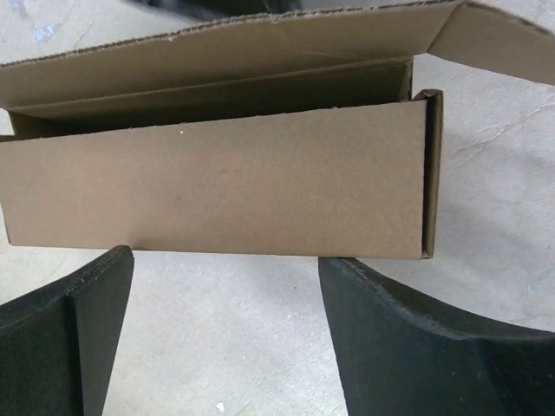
What's the lateral misalignment of the plain brown cardboard paper box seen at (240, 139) relative to the jaws in cm?
Answer: right: 0.6 cm
Estimate how much forward motion is left before the fingertips come level with the plain brown cardboard paper box. Use cm.
Answer: about 1.7 cm
